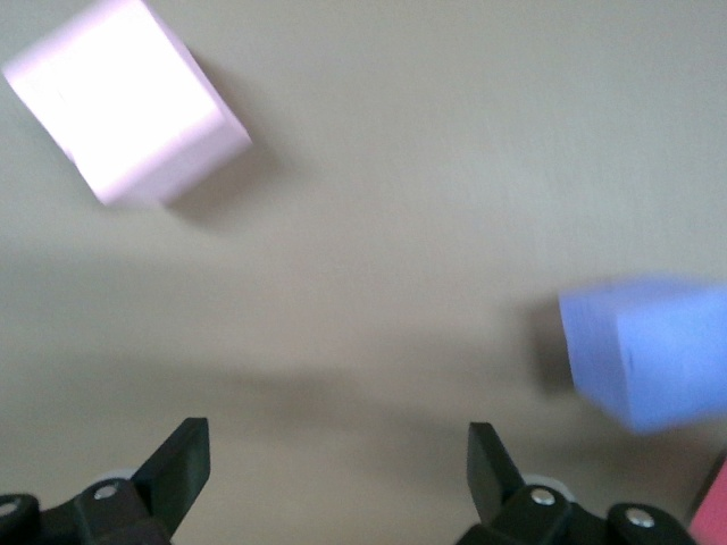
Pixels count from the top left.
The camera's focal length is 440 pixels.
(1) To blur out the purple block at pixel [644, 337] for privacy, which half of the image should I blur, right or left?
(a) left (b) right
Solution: (b)
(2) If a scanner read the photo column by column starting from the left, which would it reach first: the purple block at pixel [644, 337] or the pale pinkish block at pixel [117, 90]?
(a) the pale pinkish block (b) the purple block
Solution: (a)
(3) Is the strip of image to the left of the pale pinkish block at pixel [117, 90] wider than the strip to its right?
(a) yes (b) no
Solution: (b)
